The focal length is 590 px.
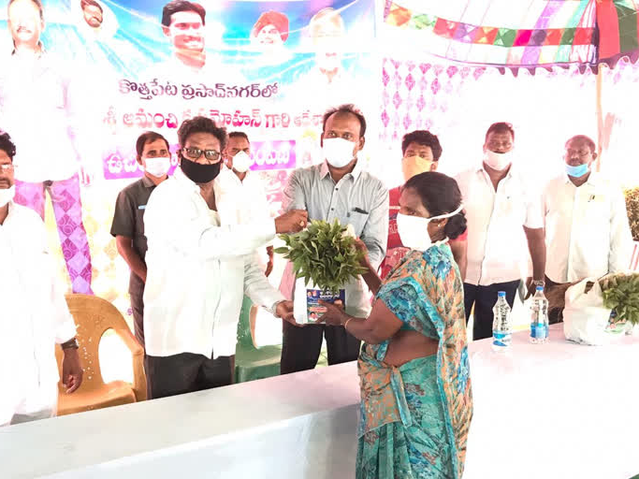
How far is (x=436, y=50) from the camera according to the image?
145 inches

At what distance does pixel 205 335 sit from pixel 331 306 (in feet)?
2.33

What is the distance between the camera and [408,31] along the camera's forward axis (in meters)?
3.53

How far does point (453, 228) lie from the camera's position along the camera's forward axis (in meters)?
2.15

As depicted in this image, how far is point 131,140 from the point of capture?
2.81 meters

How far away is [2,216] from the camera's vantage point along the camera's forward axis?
2.47 metres

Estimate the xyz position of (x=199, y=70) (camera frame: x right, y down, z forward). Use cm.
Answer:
(-59, -83, 289)

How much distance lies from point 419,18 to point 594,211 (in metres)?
1.73

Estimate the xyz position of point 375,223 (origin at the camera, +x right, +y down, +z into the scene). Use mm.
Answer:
(312, -91, 3306)

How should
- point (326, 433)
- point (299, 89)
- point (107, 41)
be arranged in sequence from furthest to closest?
point (299, 89) → point (107, 41) → point (326, 433)

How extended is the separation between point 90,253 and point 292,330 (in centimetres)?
111

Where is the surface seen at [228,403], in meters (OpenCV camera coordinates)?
(-0.35, 0.64, 2.30)

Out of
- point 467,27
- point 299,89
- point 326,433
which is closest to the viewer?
point 326,433

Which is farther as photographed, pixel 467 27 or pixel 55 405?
pixel 467 27

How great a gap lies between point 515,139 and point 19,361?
323 centimetres

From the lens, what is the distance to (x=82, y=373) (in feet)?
9.30

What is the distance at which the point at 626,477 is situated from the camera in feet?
10.2

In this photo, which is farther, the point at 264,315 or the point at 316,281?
the point at 264,315

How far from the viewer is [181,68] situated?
9.37ft

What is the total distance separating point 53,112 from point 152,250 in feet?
2.47

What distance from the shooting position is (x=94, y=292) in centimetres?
286

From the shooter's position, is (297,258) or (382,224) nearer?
(297,258)

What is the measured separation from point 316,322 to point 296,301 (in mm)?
173
